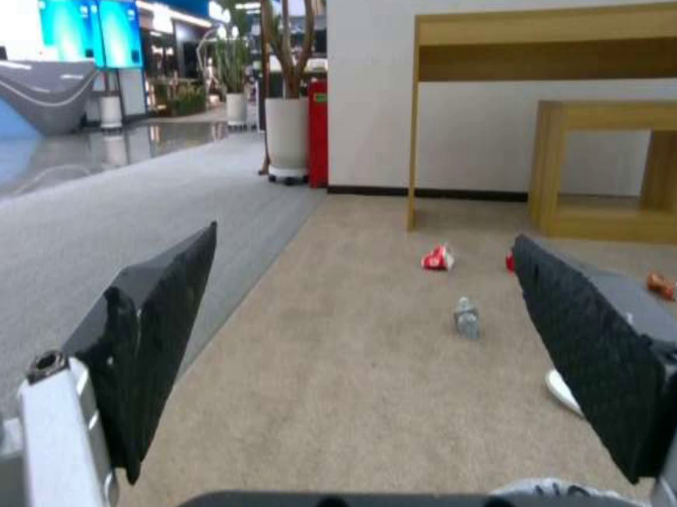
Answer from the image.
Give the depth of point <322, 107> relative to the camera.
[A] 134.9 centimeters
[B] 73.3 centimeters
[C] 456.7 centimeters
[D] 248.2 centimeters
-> D
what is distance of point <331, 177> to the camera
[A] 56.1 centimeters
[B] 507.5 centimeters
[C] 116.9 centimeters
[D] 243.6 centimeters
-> D
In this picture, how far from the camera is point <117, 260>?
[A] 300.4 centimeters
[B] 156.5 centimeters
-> B
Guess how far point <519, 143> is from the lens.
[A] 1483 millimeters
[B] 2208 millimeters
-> B
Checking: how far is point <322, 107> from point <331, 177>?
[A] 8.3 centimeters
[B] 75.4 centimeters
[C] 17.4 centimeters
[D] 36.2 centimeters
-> D
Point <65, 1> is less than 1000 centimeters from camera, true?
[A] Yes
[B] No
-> A
